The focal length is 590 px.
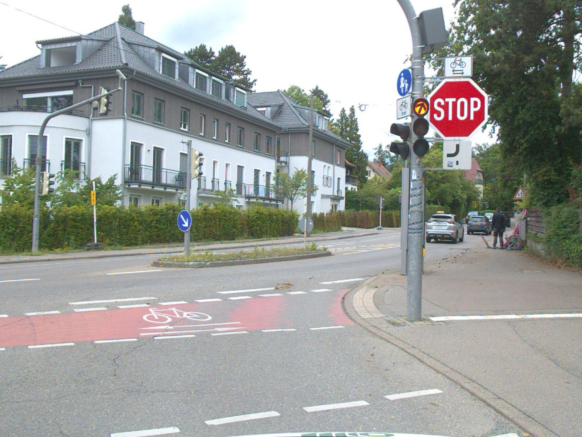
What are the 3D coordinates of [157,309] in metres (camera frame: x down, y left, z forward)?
(1.40, 2.15, 9.56)

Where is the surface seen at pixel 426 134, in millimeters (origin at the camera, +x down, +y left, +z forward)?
(-1181, -1999, 8563)

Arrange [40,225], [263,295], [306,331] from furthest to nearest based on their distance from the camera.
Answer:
[40,225] > [263,295] > [306,331]

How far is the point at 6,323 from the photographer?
8.24 metres

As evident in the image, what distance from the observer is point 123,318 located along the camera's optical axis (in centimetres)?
869

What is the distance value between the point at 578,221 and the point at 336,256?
27.7 feet

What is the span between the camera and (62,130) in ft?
116

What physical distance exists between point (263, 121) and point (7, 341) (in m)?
44.2

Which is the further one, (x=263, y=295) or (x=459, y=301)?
(x=263, y=295)

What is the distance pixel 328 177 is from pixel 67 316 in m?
57.0

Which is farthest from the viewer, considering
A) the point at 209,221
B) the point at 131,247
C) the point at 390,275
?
the point at 209,221

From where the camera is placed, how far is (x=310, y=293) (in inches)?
471

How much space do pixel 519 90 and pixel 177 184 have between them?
2648 centimetres

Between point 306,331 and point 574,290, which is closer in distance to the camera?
point 306,331

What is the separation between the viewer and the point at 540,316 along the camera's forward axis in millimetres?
9048

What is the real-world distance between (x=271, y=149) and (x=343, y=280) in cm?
4031

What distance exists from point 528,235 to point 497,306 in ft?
51.8

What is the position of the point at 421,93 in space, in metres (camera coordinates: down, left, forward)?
(-1.82, -1.98, 8.84)

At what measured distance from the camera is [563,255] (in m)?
16.8

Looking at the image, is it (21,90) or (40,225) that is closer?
(40,225)

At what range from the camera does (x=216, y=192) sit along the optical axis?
39992 mm

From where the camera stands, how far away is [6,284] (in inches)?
517

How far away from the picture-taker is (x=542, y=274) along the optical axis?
48.0 feet
